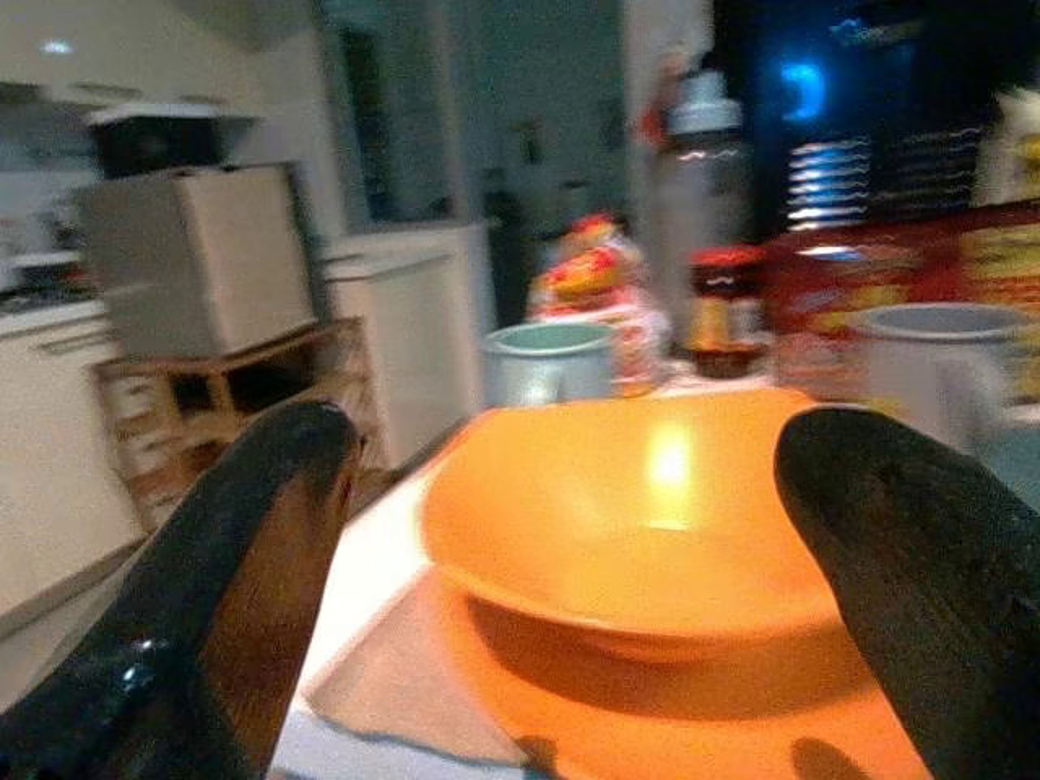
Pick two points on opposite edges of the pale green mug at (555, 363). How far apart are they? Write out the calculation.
True span ≈ 7.8 cm
Edge pixels: (489, 367), (612, 360)
Span in pixels = √((612 - 489)² + (367 - 360)²) = 123 px
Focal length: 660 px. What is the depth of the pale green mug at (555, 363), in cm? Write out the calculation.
Distance = focal length · true span / span in pixels = 660 · 7.8 / 123 = 41.9 cm
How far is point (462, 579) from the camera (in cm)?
20.2
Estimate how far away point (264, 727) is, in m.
0.069
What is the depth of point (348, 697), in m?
0.235
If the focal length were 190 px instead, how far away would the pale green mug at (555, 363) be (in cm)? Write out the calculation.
Distance = focal length · true span / span in pixels = 190 · 7.8 / 123 = 12.0 cm
